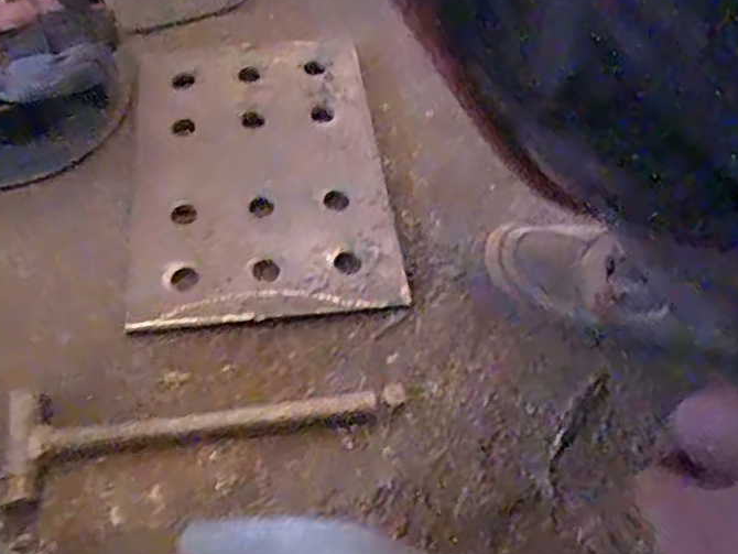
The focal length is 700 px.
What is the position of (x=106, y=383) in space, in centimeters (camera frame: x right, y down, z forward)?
(-21.7, 8.9, 56.1)

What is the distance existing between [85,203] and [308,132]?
0.789 feet

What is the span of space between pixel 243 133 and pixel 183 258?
163mm

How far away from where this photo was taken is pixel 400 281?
24.91 inches

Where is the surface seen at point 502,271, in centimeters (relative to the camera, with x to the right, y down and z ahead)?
(11.3, -0.5, 61.0)

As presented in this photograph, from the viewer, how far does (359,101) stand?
0.756m

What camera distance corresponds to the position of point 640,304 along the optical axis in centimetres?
56.3

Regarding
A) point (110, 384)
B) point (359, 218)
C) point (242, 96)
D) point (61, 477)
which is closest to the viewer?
point (61, 477)

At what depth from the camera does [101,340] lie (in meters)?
0.585

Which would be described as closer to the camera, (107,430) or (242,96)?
(107,430)

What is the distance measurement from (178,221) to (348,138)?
0.657 feet

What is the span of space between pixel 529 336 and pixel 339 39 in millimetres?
420

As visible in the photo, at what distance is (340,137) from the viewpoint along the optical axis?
73.1 cm

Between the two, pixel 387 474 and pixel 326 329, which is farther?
pixel 326 329

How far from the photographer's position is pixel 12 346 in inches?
22.37

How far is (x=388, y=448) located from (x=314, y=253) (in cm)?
19.1

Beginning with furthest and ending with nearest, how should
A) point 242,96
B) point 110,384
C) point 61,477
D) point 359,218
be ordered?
1. point 242,96
2. point 359,218
3. point 110,384
4. point 61,477

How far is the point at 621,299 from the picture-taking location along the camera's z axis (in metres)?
0.570

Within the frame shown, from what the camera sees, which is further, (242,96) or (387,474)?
(242,96)

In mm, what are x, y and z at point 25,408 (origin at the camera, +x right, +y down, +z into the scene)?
(-272, 104, 533)

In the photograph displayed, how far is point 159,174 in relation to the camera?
2.266 ft

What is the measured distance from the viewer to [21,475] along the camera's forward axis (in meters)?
0.494

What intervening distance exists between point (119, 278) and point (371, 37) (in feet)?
1.331
